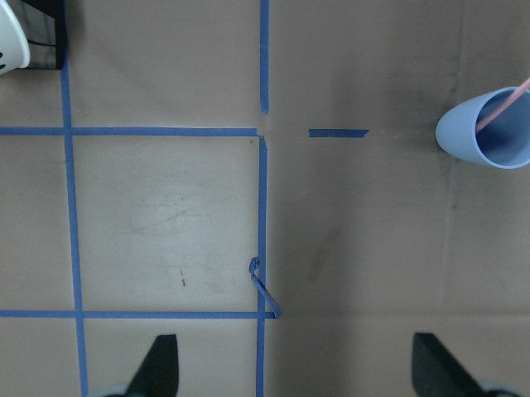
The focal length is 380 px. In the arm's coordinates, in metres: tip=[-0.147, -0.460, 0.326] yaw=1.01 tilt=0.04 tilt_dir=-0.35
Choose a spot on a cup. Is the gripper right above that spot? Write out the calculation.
Cup: pixel (501, 146)
Where the gripper would land: (274, 207)
Offset right in the picture ≈ 0.252 m
Offset up in the picture ≈ 0.076 m
Picture right, in the arm's axes = (cos(yaw), sin(yaw)) = (cos(1.01), sin(1.01)) = (0.532, 0.847)
Picture up, in the arm's axes = (-sin(yaw), cos(yaw)) = (-0.847, 0.532)
Move = offset right * picture right + offset up * picture up = 0.252 * (0.532, 0.847) + 0.076 * (-0.847, 0.532) = (0.070, 0.254) m
Target = tip + move = (-0.147, -0.460) + (0.070, 0.254) = (-0.077, -0.206) m
Distance to move = sqrt(0.070^2 + 0.254^2) = 0.263 m
Lined up (within 0.02 m)? 0.263 >= 0.02, so no
